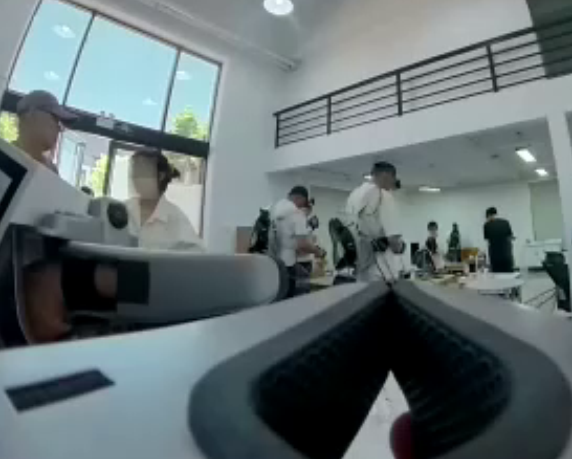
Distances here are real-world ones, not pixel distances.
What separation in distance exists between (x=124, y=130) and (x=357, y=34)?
159.92 inches

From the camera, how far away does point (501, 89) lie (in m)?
2.76

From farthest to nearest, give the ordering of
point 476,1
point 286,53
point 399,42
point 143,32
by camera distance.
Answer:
point 286,53, point 143,32, point 399,42, point 476,1

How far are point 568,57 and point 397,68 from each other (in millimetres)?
2439

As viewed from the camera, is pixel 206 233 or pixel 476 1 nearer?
pixel 476 1

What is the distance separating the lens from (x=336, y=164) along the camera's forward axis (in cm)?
512.3

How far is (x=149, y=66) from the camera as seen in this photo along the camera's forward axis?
491.5cm

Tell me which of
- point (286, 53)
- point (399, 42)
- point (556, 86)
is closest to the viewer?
point (556, 86)

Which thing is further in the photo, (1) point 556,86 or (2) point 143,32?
(2) point 143,32

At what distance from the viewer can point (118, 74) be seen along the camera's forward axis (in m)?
4.68

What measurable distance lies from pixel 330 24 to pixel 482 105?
11.284 ft

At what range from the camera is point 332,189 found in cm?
678.7

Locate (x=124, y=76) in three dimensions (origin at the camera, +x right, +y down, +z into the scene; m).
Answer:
(-2.725, -2.213, 4.738)

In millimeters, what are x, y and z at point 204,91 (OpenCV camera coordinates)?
(-1556, -2329, 5413)

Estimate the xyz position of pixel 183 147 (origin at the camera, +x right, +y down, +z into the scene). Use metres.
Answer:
(-1.746, -1.269, 5.326)

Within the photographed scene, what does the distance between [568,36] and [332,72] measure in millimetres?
3786

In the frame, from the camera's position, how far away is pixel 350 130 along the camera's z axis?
453.6cm

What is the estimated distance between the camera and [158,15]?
4.66m

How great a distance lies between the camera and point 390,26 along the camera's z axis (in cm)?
397.3

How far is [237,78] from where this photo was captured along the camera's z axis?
18.191ft

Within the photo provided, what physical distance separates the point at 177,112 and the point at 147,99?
0.52 metres

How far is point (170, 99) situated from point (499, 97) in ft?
16.60

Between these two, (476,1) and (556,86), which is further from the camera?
(476,1)
